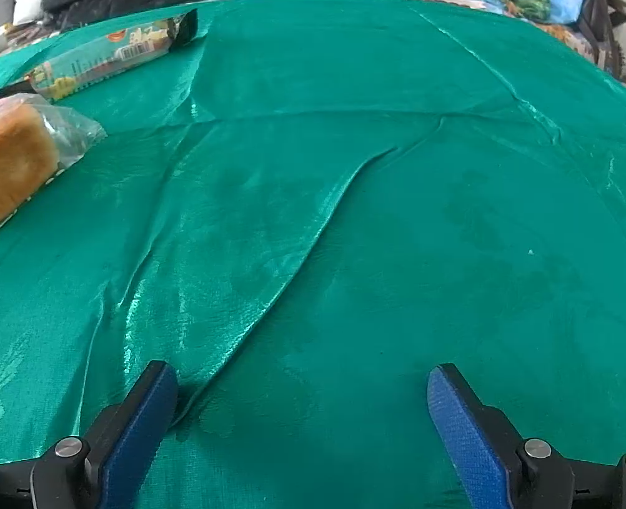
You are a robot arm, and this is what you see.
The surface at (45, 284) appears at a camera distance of 13.3 centimetres.
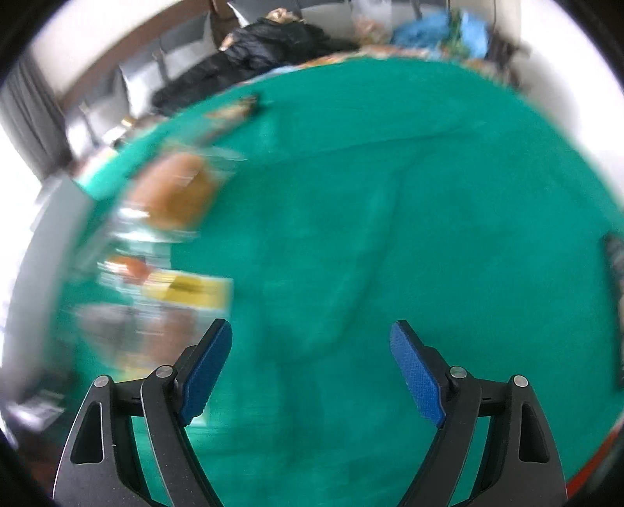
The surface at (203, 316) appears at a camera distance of 14.6 centimetres.
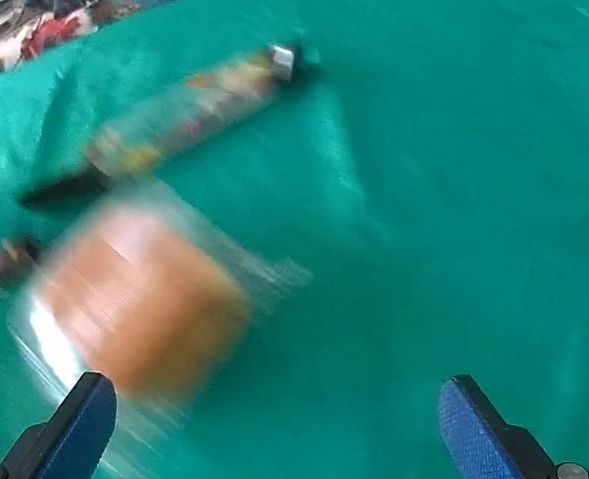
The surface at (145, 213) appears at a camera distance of 20.2 centimetres.
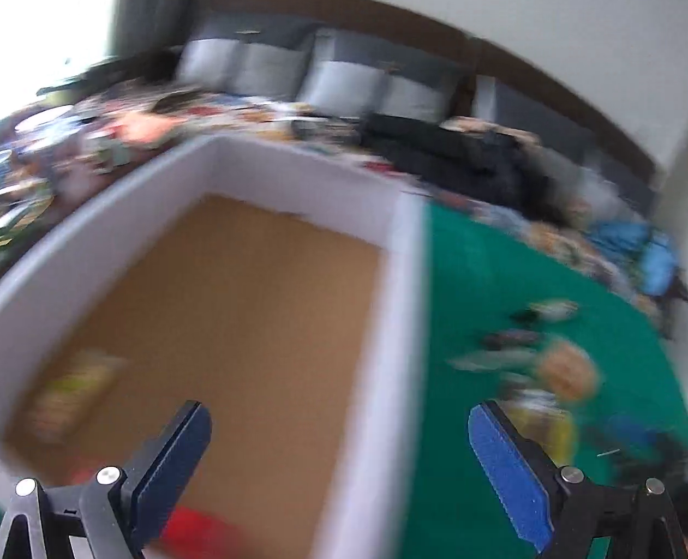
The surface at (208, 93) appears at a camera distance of 114.4 centimetres.
